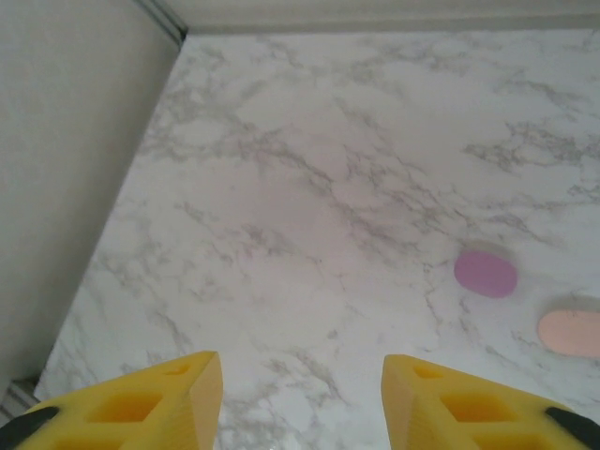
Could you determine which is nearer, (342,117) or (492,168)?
(492,168)

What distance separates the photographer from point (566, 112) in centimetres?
40.6

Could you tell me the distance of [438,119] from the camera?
46.4 centimetres

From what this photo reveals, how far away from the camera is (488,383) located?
0.235 feet

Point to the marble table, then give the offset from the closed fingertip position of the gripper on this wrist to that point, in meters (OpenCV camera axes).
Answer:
[309,187], offset (0.010, -0.087, 0.417)

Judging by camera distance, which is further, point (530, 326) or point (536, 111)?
point (536, 111)

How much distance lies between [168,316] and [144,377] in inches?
20.03

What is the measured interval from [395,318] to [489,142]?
0.236 meters

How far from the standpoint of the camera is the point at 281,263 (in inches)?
19.50

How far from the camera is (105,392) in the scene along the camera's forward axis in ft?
0.227

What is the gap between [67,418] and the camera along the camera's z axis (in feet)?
0.198

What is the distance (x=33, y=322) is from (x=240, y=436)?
1.470ft

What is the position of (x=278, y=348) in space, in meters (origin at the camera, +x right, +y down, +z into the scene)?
(-0.029, 0.156, 0.464)

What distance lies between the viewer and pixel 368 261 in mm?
449

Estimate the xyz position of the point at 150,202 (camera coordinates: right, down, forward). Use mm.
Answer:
(-259, -39, 626)

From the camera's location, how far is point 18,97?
550 mm

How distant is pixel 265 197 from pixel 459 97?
290mm

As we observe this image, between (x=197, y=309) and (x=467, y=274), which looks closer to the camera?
(x=467, y=274)
